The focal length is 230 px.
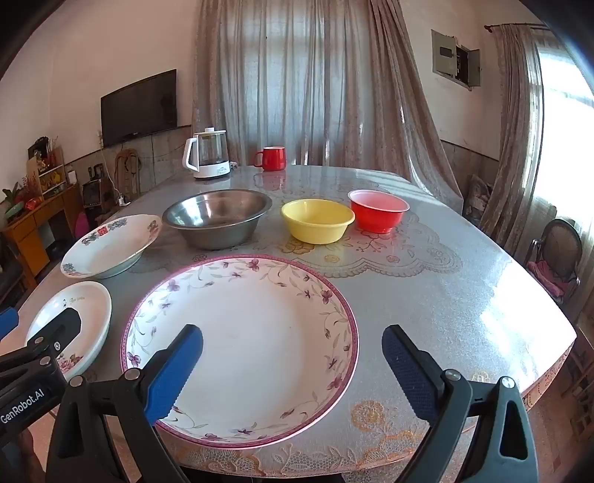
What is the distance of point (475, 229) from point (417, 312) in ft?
1.360

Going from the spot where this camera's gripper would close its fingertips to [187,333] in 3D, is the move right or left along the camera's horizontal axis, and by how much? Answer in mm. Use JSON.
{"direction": "left", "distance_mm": 50}

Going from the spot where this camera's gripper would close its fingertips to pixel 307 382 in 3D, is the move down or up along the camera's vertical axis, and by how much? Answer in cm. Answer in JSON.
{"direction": "down", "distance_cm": 5.7}

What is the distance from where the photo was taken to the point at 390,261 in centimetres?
30.7

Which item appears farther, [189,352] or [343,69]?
[343,69]

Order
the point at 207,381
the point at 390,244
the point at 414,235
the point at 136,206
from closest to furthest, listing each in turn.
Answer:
1. the point at 207,381
2. the point at 390,244
3. the point at 414,235
4. the point at 136,206

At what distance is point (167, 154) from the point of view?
1.794 meters

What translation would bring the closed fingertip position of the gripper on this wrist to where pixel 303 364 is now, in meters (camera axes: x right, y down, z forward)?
(0.009, 0.048, 0.041)

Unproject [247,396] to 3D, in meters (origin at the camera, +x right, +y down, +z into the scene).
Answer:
(-0.033, 0.101, 0.146)

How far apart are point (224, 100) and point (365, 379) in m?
2.097

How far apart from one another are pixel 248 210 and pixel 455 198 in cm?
205.8

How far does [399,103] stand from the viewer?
4.461ft

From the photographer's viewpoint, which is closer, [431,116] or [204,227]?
[204,227]

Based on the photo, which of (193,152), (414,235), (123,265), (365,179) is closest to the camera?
(123,265)

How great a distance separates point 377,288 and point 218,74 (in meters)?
2.072

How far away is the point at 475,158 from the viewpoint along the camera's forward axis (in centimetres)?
182.4

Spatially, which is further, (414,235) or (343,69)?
(343,69)

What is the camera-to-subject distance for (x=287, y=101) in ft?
5.066

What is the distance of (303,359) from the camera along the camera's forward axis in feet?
0.574

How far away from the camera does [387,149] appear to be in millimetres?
1576

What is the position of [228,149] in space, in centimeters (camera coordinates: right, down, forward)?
(-55.7, -96.8, 179.2)

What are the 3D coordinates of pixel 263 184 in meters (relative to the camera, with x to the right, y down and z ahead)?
(-0.080, -0.214, 0.629)

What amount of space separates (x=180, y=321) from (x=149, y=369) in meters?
0.147

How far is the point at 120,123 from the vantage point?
1.502 m

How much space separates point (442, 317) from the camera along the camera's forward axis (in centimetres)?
21.4

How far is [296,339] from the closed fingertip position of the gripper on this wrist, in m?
0.071

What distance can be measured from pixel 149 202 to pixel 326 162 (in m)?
1.593
